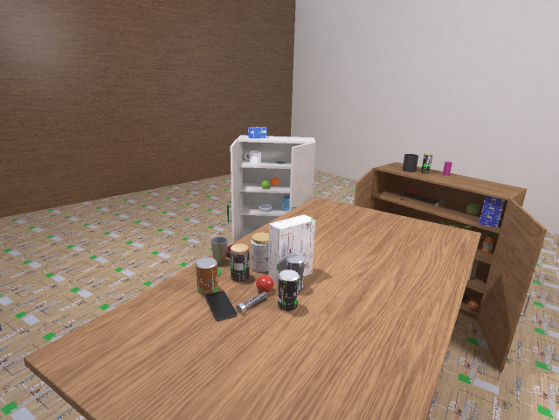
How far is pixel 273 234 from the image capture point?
50.10 inches

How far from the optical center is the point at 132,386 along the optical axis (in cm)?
88.3

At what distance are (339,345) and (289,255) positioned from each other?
1.198 ft

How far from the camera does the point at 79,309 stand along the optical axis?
7.289 feet

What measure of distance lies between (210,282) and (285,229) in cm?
31.5

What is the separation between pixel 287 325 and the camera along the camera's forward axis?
43.71 inches

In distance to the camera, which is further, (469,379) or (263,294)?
(469,379)

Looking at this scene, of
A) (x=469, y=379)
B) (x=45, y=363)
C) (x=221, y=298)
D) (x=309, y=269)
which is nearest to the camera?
(x=45, y=363)

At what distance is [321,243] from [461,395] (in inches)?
38.35

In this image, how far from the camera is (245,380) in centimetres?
90.9

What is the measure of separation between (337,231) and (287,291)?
0.718 metres

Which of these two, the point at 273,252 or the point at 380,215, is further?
the point at 380,215

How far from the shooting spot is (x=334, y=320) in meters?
1.140

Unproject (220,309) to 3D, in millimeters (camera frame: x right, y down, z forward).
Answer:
(-191, 322, 1166)

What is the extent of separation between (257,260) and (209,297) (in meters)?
0.243

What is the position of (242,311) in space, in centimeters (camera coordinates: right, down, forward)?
(-11.9, 32.2, 114.8)

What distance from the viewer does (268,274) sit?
135.4 centimetres

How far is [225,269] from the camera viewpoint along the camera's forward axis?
1417 millimetres

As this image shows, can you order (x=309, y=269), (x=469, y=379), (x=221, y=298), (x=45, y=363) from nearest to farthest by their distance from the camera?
(x=45, y=363) → (x=221, y=298) → (x=309, y=269) → (x=469, y=379)

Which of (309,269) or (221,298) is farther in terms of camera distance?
(309,269)

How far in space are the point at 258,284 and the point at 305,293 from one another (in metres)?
0.169

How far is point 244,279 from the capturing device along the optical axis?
1.335 meters

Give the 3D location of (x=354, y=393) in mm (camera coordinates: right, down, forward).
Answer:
(183, 448, 880)
